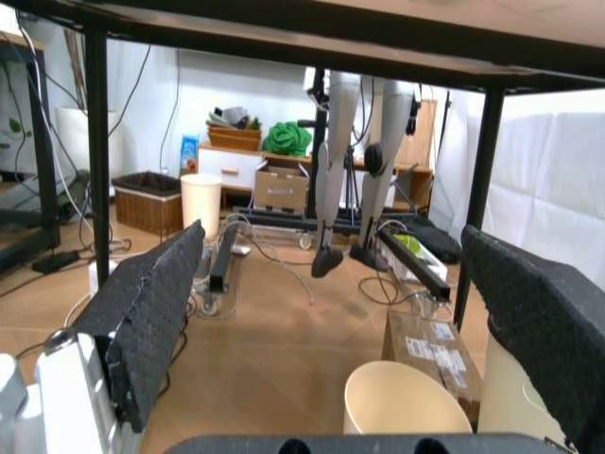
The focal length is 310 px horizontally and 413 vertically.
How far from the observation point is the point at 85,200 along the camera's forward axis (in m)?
2.006

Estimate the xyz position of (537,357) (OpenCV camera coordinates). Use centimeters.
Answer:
(6.9, 2.9, 8.8)

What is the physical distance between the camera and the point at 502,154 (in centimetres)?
171.9

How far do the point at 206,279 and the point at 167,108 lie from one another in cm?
150.6

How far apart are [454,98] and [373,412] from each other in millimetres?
2049

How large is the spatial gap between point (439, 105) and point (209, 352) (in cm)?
218.3

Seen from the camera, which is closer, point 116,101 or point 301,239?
point 301,239

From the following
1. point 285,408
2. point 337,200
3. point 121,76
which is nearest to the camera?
point 285,408

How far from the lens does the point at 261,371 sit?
102.7cm

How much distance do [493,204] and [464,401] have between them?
1361 mm

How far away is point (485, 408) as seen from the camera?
0.465 meters

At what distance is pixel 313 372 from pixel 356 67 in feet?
2.466

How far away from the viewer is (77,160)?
2.060m

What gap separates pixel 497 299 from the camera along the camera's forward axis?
0.347ft

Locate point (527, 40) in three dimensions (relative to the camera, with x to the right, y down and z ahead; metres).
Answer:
(0.401, -0.245, 0.536)

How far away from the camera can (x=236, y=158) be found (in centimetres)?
228.6

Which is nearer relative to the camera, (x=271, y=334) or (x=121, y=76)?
(x=271, y=334)

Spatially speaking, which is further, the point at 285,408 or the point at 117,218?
the point at 117,218

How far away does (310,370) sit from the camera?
41.79 inches

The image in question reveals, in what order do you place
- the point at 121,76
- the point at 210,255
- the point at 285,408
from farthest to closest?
the point at 121,76
the point at 210,255
the point at 285,408

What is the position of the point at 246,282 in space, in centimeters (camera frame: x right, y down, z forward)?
(-27.5, 21.2, 153.7)

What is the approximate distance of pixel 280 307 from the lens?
1.381 meters

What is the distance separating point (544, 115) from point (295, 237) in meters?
1.444
